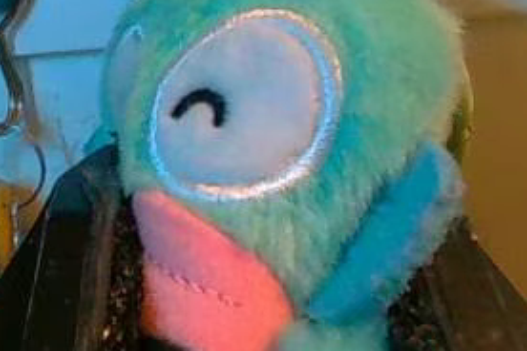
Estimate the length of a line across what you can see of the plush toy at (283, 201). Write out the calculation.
Physical size ≈ 3.1 cm
Edge pixels: (132, 201), (457, 201)
Apparent size = 457 − 132 = 325 px
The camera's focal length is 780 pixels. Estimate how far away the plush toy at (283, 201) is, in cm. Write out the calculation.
Depth = focal length × physical size / apparent size = 780 × 3.1 / 325 = 7.4 cm
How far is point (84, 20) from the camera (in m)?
0.155
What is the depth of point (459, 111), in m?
0.079
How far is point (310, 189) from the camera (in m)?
0.072
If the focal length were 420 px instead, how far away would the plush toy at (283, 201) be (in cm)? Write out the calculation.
Depth = focal length × physical size / apparent size = 420 × 3.1 / 325 = 4.0 cm
